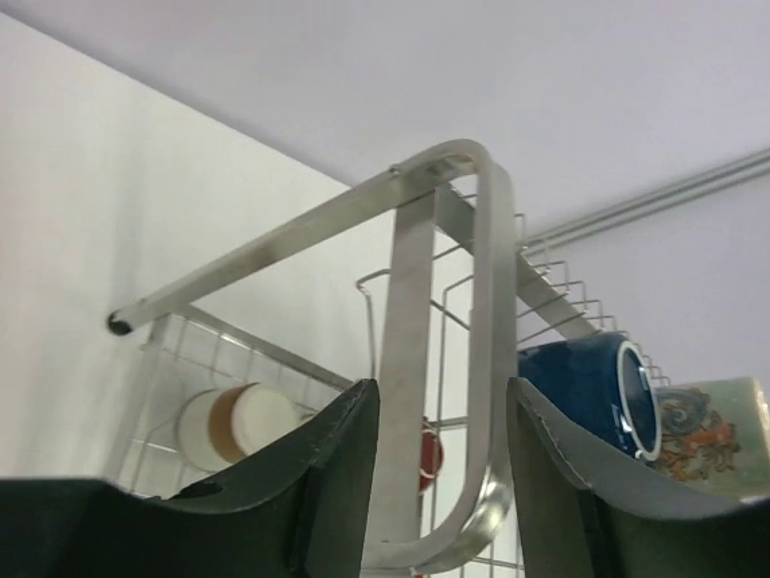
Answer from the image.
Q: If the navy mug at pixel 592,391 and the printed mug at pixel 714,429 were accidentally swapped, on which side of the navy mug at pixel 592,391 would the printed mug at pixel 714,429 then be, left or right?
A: left
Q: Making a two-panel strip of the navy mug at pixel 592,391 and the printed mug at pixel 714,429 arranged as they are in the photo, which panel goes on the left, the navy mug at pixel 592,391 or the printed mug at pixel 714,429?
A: the navy mug
